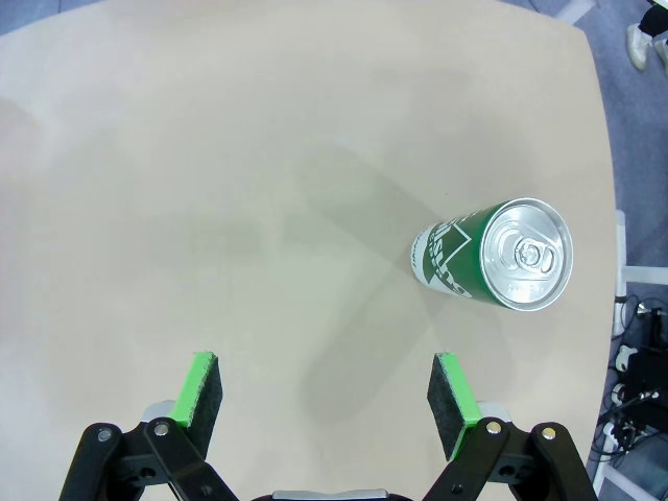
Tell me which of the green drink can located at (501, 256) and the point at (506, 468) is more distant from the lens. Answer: The green drink can located at (501, 256).
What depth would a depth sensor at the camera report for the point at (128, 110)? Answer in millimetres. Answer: 293 mm.
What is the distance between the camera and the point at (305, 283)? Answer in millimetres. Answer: 294 mm.
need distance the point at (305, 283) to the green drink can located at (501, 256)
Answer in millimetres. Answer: 165 mm.
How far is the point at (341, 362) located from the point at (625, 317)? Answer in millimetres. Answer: 1593 mm.
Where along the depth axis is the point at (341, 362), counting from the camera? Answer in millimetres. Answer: 297 mm.
